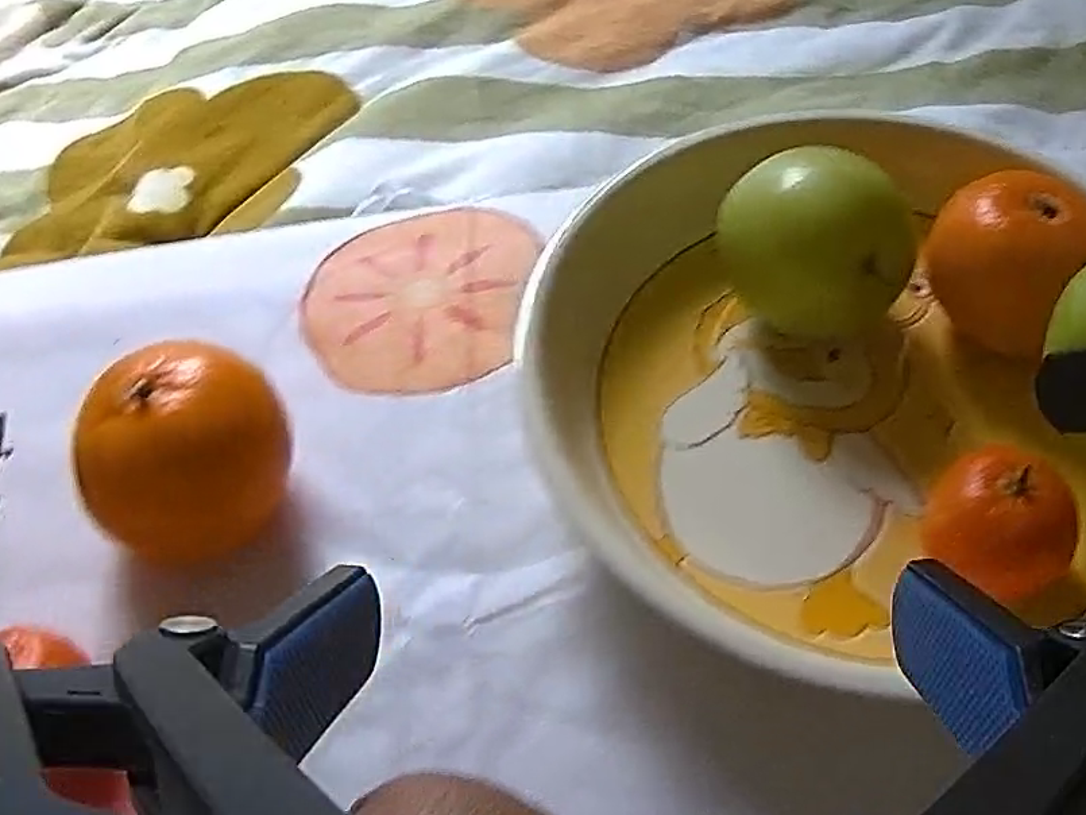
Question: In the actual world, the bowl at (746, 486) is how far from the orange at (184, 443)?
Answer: The Euclidean distance from the bowl at (746, 486) to the orange at (184, 443) measures 14.2 cm.

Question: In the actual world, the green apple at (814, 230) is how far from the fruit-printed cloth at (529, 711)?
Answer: The Euclidean distance from the green apple at (814, 230) to the fruit-printed cloth at (529, 711) measures 14.1 cm.

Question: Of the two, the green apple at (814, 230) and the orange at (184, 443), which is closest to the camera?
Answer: Comparing the green apple at (814, 230) with the orange at (184, 443), the nearer to the camera is the orange.

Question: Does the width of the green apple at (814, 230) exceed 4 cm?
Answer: Yes

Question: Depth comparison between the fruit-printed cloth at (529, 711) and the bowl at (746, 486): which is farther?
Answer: Between the bowl at (746, 486) and the fruit-printed cloth at (529, 711), the one that lies farther from the camera is the bowl.

